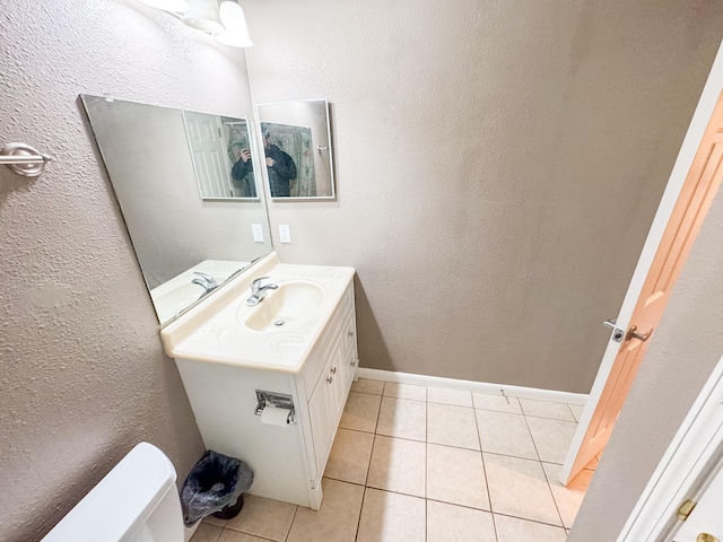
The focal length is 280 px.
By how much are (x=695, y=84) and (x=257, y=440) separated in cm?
234

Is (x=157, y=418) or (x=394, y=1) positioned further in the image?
(x=394, y=1)

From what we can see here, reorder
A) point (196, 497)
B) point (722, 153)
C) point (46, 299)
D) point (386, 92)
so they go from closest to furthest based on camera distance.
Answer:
1. point (46, 299)
2. point (722, 153)
3. point (196, 497)
4. point (386, 92)

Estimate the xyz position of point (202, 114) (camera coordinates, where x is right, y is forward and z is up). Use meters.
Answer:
(-0.70, 1.25, 0.69)

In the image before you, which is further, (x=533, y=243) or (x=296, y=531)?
(x=533, y=243)

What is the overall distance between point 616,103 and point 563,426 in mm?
1718

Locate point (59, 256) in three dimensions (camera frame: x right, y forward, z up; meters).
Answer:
(-0.80, 0.75, 0.04)

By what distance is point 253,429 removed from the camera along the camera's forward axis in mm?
1172

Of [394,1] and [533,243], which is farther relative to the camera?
[533,243]

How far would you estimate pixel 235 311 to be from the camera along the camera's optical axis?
4.40 ft

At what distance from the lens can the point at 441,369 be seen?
191 centimetres

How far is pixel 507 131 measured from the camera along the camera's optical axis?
4.40 ft

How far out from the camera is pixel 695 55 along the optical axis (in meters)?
1.12

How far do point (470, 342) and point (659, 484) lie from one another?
1248 millimetres

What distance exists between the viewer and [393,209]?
1579mm

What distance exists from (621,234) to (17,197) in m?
2.22

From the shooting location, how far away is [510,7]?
1190mm

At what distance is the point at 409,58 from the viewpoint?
1.32m

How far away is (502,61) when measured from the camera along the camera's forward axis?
4.13ft

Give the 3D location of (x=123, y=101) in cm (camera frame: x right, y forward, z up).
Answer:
(-75, 89, 54)

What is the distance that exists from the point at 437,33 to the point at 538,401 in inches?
85.0

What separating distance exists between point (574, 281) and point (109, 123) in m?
2.09

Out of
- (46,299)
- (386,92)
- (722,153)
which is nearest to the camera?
(46,299)
